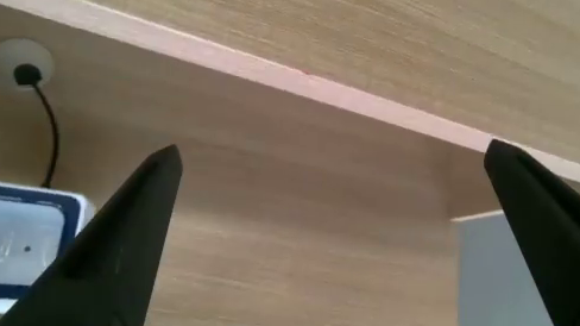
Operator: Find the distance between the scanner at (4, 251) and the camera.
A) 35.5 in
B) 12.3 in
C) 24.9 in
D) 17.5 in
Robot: B)
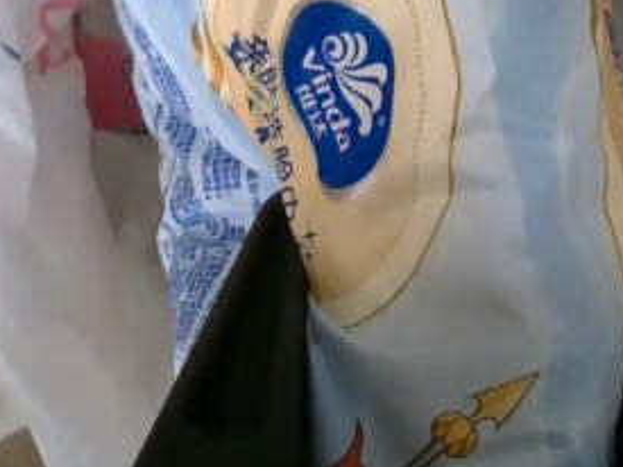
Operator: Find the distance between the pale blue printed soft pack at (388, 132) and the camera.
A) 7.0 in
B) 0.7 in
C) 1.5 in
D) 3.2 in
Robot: D)
